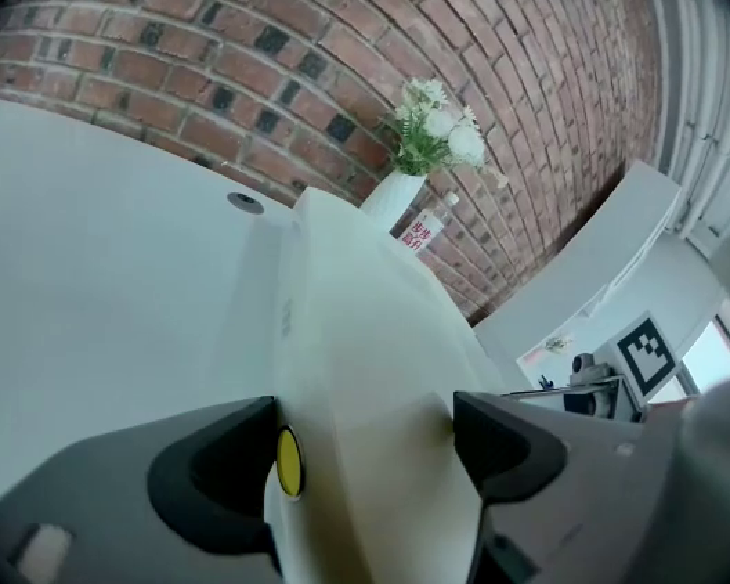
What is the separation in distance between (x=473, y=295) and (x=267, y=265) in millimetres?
862

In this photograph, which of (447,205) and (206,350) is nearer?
(206,350)

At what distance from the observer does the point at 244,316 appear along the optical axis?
0.545 ft

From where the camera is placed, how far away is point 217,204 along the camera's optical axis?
0.241 meters

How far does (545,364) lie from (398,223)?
1134 mm

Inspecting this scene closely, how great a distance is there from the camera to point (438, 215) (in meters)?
0.438

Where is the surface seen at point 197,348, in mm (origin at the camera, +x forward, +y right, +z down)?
(122, -118, 38)

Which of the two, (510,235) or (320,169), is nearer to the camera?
(320,169)

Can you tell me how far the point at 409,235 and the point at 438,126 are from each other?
0.836 ft

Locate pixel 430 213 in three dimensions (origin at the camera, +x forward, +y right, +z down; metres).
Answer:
(0.438, 0.145, -0.176)

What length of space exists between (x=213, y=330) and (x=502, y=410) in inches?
7.30

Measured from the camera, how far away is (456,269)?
2.253ft

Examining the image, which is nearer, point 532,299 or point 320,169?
point 320,169

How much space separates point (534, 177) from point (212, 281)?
2.633 ft

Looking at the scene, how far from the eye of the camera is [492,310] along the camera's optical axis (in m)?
1.051

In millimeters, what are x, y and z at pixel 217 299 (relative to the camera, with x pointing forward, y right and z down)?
(159, -126, 6)

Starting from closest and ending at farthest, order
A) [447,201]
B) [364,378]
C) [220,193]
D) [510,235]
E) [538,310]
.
[364,378] → [220,193] → [447,201] → [510,235] → [538,310]

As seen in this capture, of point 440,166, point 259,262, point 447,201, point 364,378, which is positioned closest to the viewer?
point 364,378

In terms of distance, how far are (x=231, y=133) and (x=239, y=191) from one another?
10.4 centimetres

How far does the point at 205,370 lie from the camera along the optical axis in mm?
117

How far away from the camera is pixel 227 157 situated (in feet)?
0.950

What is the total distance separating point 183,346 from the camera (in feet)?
0.379

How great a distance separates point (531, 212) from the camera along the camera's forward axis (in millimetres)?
587
